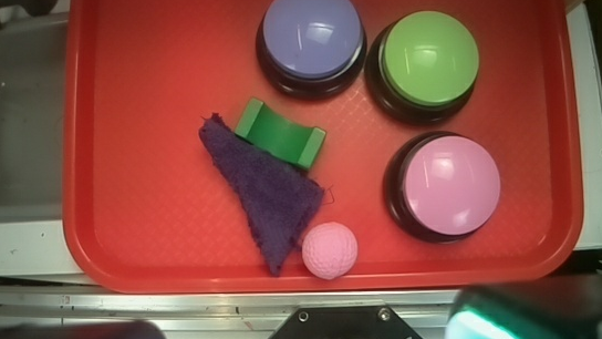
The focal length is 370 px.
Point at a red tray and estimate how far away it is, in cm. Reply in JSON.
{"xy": [145, 109], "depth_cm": 28.7}
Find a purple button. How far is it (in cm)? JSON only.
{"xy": [313, 36], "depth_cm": 25.8}
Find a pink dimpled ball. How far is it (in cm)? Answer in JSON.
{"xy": [329, 250], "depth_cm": 26.1}
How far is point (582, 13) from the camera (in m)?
0.308
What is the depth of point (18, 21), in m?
0.290
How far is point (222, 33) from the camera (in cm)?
29.2
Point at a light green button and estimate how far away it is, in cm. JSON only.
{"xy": [427, 61], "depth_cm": 26.0}
